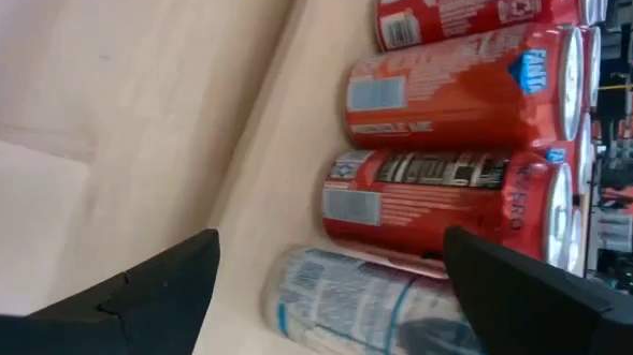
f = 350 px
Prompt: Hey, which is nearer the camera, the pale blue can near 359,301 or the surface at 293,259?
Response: the pale blue can near 359,301

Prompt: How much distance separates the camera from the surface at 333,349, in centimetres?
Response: 15.7 cm

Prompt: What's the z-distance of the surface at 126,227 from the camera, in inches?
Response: 6.8 in

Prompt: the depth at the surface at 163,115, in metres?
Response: 0.186 m

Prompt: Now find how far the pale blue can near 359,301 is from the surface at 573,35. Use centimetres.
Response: 15.1 cm

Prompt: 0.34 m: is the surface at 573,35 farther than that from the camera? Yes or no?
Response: no

